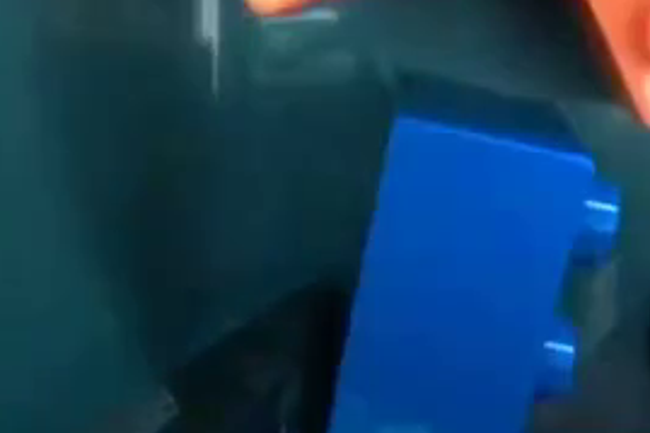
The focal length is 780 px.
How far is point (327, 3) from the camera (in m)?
0.10
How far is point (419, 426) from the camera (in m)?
0.08
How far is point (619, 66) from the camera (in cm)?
7.7
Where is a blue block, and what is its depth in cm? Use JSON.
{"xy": [455, 327], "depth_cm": 7.8}
